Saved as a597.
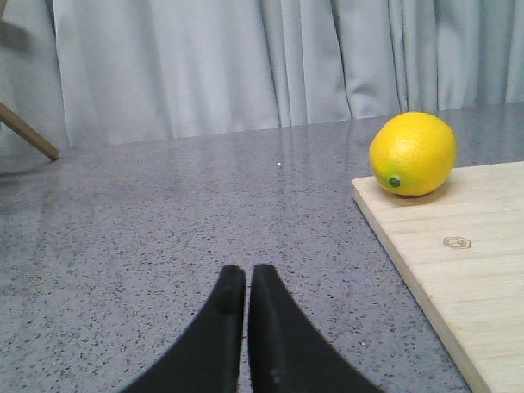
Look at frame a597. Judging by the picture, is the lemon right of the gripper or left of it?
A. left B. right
B
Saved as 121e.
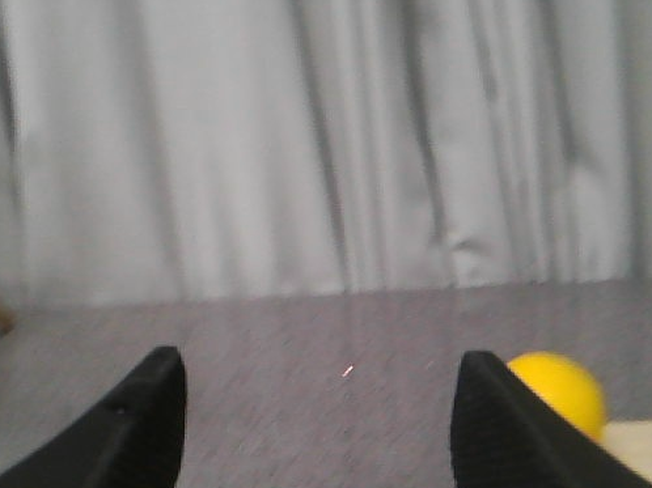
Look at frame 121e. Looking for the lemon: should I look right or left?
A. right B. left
A
